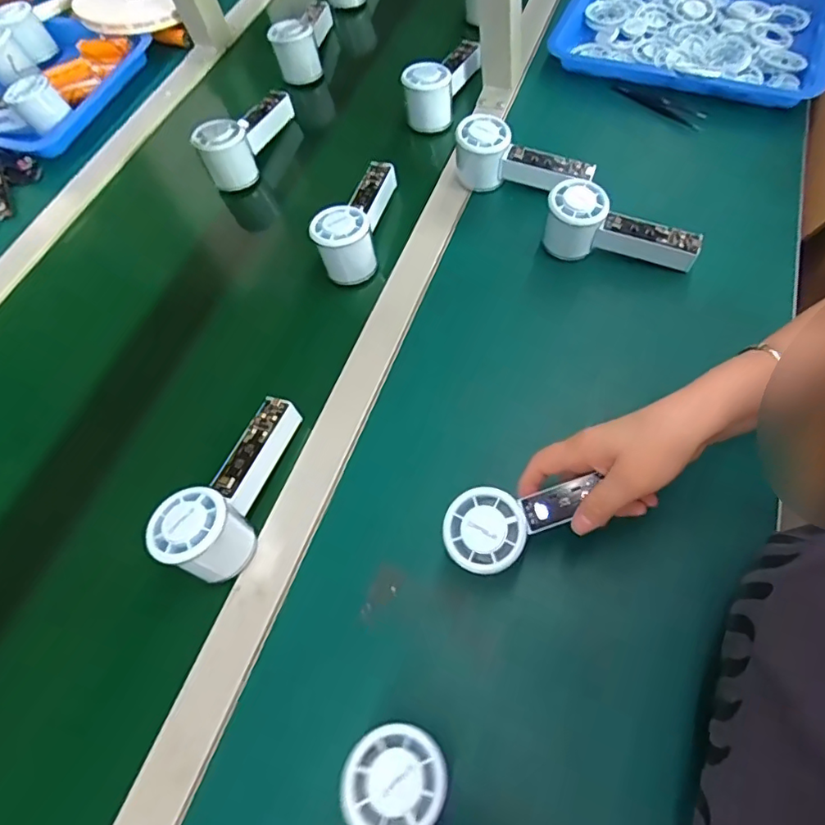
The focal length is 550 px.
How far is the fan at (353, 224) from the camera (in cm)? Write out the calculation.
Endpoints: (374, 161), (342, 287)
Actual span ≈ 13.8 cm
Span in pixels = √((374 - 342)² + (287 - 161)²) = 130 px
Depth = focal length · actual span / span in pixels = 550 · 13.8 / 130 = 58.4 cm
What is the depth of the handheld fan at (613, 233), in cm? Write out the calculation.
Endpoints: (545, 222), (702, 238)
Actual span ≈ 15.7 cm
Span in pixels = √((702 - 545)² + (238 - 222)²) = 158 px
Depth = focal length · actual span / span in pixels = 550 · 15.7 / 158 = 54.7 cm
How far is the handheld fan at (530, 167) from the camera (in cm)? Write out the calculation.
Endpoints: (455, 170), (595, 166)
Actual span ≈ 15.0 cm
Span in pixels = √((595 - 455)² + (170 - 166)²) = 140 px
Depth = focal length · actual span / span in pixels = 550 · 15.0 / 140 = 58.9 cm
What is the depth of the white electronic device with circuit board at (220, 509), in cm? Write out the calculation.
Endpoints: (276, 398), (201, 580)
Actual span ≈ 16.1 cm
Span in pixels = √((276 - 201)² + (580 - 398)²) = 197 px
Depth = focal length · actual span / span in pixels = 550 · 16.1 / 197 = 44.9 cm
